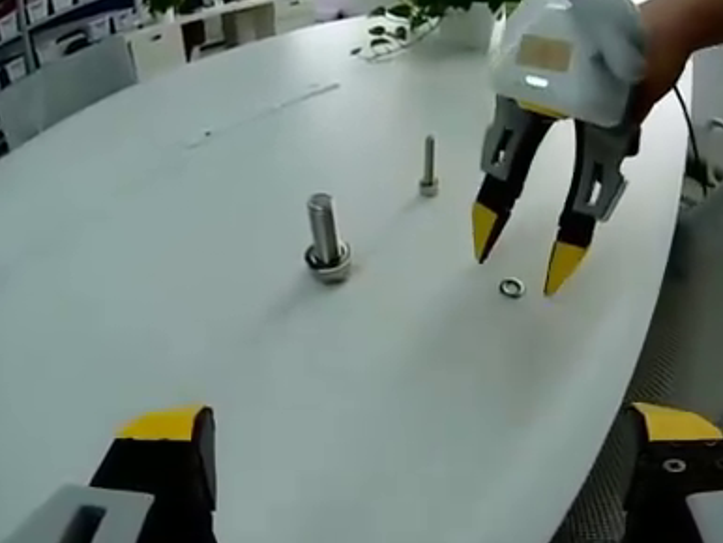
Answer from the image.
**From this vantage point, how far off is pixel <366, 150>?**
~45.1 cm

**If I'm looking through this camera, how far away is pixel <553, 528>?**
~15.5 cm

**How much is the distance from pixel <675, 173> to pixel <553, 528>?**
~47.6 cm

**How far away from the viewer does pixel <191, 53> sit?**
~251.9 cm

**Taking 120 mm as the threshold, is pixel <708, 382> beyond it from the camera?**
Yep

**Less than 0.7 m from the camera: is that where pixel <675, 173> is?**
Yep

